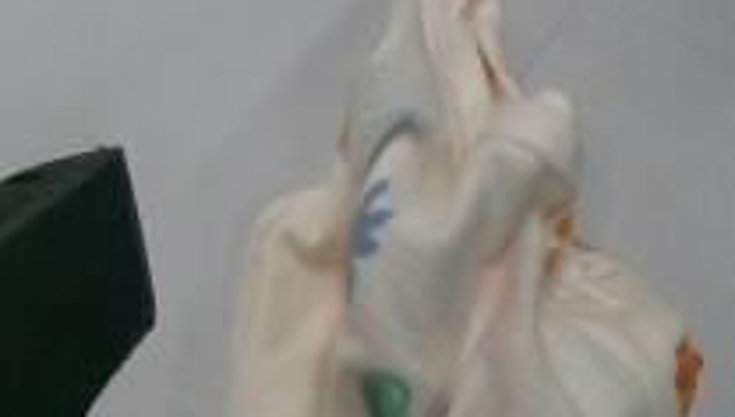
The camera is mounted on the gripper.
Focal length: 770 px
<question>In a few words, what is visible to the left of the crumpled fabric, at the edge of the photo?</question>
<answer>A dark, angular gripper jaw</answer>
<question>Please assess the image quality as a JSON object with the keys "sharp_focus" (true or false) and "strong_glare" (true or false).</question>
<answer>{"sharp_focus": false, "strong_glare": false}</answer>
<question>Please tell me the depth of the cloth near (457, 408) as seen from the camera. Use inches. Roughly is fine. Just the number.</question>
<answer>6</answer>
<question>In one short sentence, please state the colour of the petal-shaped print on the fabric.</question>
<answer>The petal-shaped print is blue.</answer>
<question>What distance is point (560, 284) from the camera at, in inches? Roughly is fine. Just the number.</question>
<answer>7</answer>
